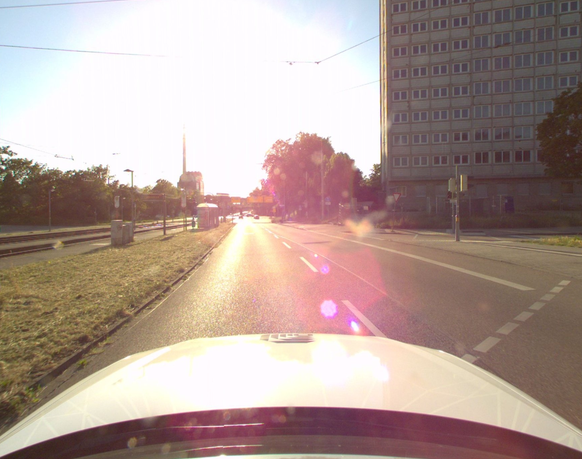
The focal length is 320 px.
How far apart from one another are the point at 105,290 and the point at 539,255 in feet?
36.7

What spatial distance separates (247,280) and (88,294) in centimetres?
317

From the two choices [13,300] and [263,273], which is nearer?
[13,300]

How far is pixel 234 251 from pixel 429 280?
8.52 metres

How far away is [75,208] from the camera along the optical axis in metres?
65.6

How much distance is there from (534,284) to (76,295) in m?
8.56

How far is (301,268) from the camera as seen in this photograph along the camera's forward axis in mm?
8852

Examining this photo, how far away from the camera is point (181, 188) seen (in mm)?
33977

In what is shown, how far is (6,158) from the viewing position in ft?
206

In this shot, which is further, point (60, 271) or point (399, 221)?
point (399, 221)

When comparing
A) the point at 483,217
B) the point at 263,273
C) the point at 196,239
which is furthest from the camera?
the point at 483,217

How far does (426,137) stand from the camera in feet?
143

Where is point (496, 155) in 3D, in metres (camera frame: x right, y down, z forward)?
(23.86, -8.58, 38.05)

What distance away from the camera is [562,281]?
21.4 ft

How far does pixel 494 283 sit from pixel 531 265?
95.2 inches

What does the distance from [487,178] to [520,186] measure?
3554mm

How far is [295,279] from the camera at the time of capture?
744cm

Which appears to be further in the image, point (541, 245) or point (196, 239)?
point (196, 239)

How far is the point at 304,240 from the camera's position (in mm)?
17763

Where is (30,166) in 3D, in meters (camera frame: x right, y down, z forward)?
(-54.88, -13.18, 66.01)

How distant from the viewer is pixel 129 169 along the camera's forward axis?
1972 centimetres

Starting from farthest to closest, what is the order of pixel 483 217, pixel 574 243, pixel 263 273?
1. pixel 483 217
2. pixel 574 243
3. pixel 263 273

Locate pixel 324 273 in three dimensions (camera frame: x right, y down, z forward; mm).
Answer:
(805, 1055, 8050)
